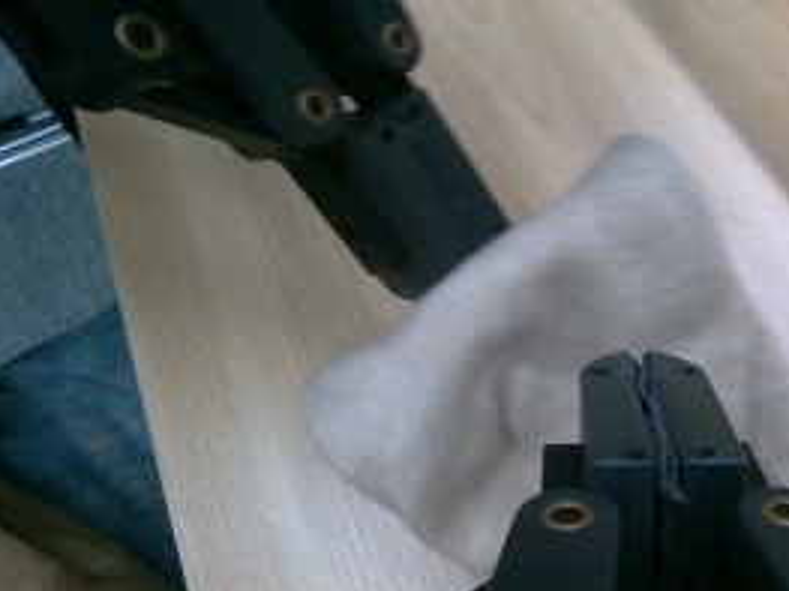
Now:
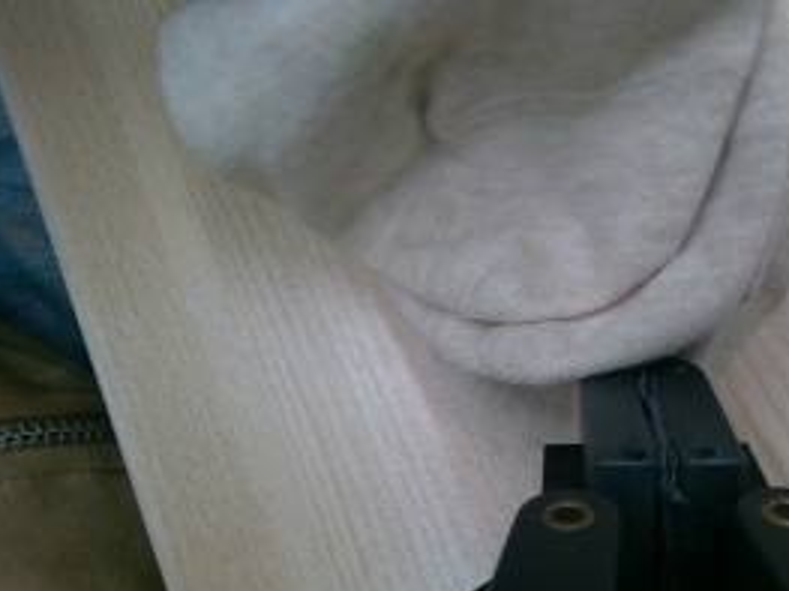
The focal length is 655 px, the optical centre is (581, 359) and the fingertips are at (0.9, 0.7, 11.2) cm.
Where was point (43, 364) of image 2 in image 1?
[97, 552]
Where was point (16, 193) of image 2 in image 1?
[83, 386]
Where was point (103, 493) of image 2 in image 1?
out of view
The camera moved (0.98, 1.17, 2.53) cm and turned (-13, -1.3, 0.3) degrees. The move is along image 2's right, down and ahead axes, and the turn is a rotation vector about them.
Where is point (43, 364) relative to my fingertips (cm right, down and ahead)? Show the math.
In image 1: (97, 552)
Lens distortion: small
With the camera's turn undone = (97, 552) rotated by (13, 1.3, -0.3) degrees = (138, 399)
Disparity in x = 138 − 43 = 95 px
Pixels from centre = 138 − 581 = -443 px
Depth = (focal length × move right − pixels from centre × move ahead) / disparity = (655 × 0.98 − (-443) × 2.53) / 95 = (641.9 − (-1120.79)) / 95 = 1762.69 / 95 = 18.6 cm
Right of the camera ≈ -15.5 cm
Down from the camera ≈ 0.1 cm
From the fingertips = (right, down, depth) − fingertips = (-15.5, 0.1, 18.6) − (0.9, 0.7, 11.2) = (-16.4, -0.6, 7.4) cm
Would the fingertips close on that exact spot? no
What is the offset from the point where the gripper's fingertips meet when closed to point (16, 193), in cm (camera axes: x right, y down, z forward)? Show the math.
In image 1: (83, 386)
Lens distortion: small
With the camera's turn undone = (83, 386) rotated by (13, 1.3, -0.3) degrees = (98, 239)
Disparity in x = 98 − 16 = 82 px
Pixels from centre = 98 − 581 = -483 px
Depth = (focal length × move right − pixels from centre × move ahead) / disparity = (655 × 0.98 − (-483) × 2.53) / 82 = (641.9 − (-1221.99)) / 82 = 1863.89 / 82 = 22.7 cm
Right of the camera ≈ -19.8 cm
Down from the camera ≈ -5.8 cm
From the fingertips = (right, down, depth) − fingertips = (-19.8, -5.8, 22.7) − (0.9, 0.7, 11.2) = (-20.7, -6.5, 11.5) cm
Would the fingertips close on that exact spot? no
